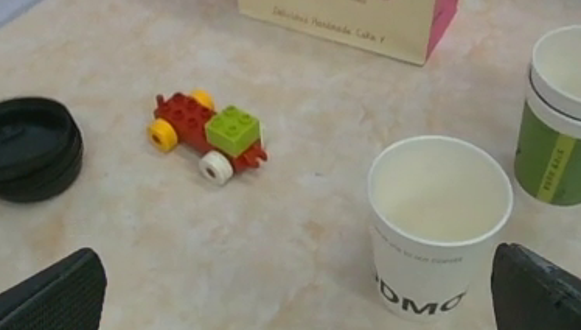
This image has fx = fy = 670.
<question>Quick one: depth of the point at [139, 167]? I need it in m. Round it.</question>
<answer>0.58 m</answer>
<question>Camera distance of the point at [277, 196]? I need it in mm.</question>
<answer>551 mm</answer>
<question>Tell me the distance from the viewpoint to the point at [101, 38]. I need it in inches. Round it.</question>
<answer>28 in</answer>
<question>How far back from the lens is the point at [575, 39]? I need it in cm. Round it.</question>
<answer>48 cm</answer>
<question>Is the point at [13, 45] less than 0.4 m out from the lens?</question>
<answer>Nope</answer>
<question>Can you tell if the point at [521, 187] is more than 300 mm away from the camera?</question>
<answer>Yep</answer>
